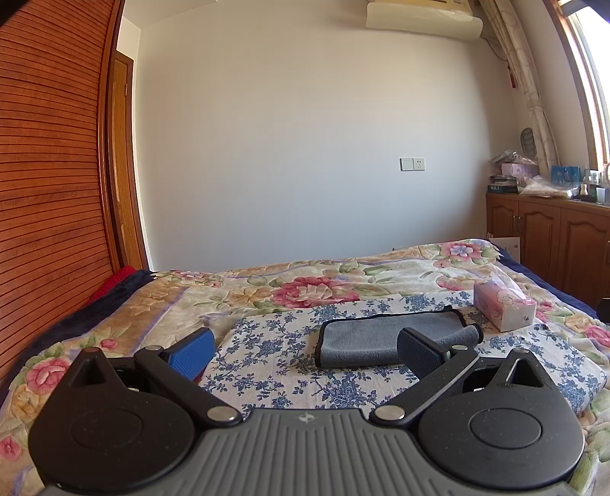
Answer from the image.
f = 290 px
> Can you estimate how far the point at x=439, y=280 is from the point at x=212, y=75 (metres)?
1.84 m.
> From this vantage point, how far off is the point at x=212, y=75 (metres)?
1.54 m.
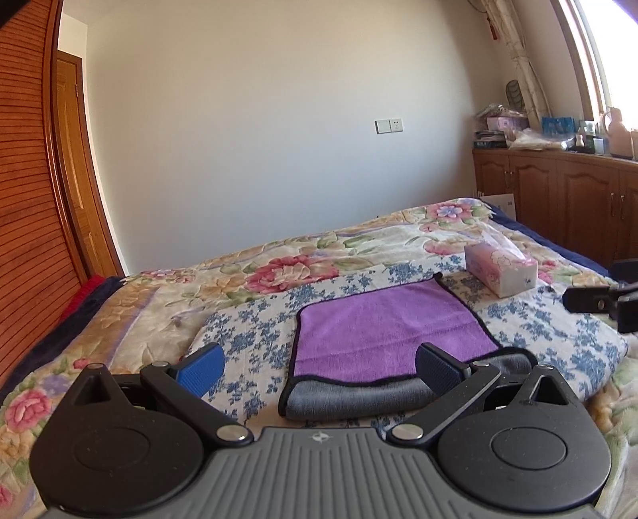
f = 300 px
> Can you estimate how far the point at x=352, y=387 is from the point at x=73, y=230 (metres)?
1.00 m.
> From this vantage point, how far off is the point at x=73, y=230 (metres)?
0.72 m.
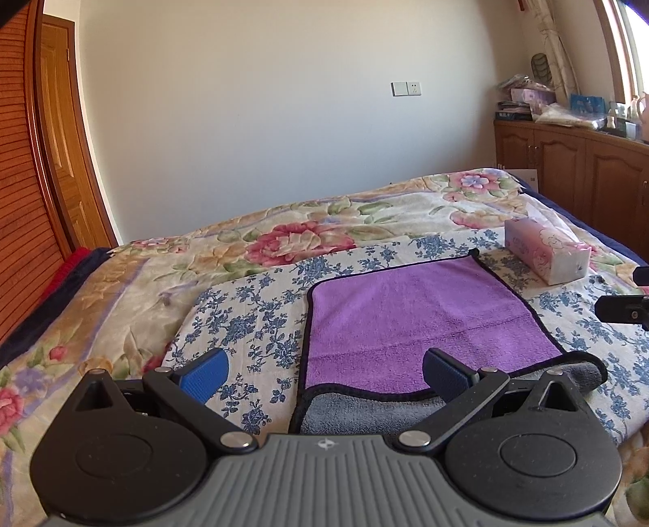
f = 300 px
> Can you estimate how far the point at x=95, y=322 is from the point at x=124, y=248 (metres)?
0.42 m.
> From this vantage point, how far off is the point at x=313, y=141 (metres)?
1.51 m.
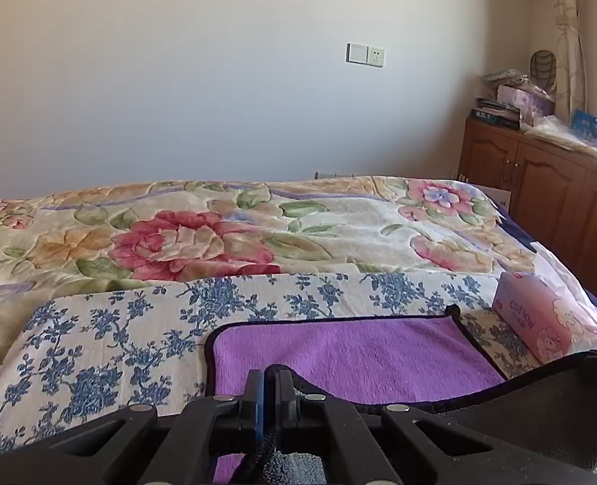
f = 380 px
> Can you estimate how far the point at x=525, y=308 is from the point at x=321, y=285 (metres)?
0.25 m.
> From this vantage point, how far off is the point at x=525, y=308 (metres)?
0.39 m.
